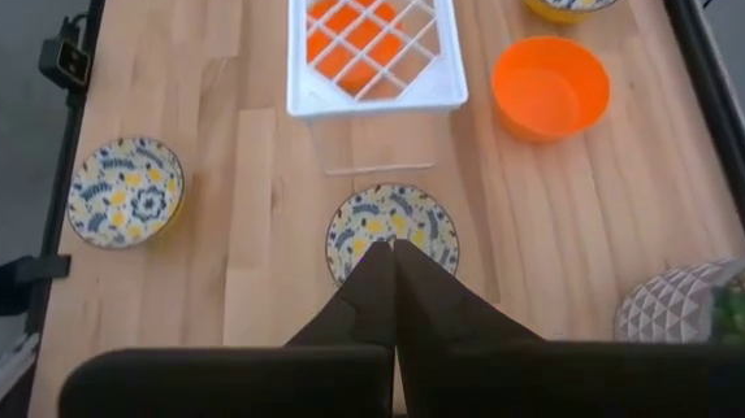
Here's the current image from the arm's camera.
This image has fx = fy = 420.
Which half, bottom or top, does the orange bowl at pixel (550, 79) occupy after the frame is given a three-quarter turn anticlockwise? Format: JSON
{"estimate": "bottom"}
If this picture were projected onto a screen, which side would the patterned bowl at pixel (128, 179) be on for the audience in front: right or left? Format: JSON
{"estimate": "left"}
